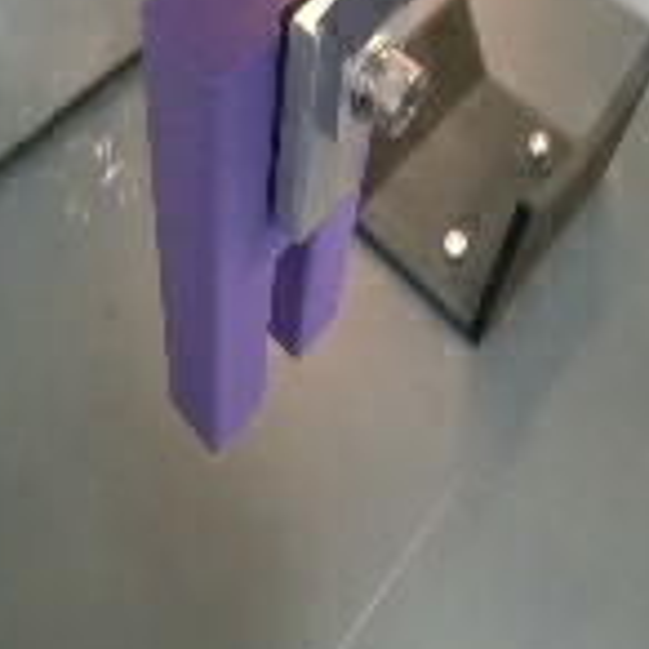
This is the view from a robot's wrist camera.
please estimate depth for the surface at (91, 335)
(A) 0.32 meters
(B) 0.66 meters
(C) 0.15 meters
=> (A)
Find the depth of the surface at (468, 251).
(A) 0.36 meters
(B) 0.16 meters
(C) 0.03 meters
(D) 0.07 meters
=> (A)
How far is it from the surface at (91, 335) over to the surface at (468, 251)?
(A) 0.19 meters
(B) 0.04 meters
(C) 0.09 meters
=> (A)
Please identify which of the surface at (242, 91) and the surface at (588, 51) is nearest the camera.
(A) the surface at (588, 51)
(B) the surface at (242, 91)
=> (B)
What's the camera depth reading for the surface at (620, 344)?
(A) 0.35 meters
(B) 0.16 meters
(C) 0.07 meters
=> (A)
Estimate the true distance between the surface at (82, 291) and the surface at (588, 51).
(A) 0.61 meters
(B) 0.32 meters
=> (B)
